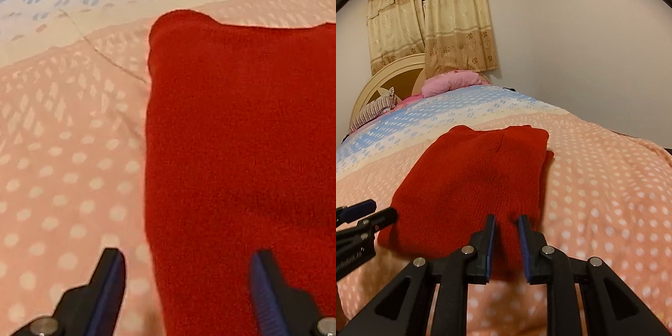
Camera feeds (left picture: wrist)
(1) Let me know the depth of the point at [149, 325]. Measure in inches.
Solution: I'd say 5.9 in.
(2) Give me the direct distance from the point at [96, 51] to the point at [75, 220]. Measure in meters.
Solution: approx 0.206 m
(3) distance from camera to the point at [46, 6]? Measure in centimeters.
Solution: About 45.4 cm from the camera.
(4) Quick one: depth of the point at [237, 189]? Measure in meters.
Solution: That's 0.152 m.
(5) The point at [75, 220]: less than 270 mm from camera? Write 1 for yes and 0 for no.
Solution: 1
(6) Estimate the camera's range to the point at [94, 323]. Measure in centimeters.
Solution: Depth: 8.1 cm.
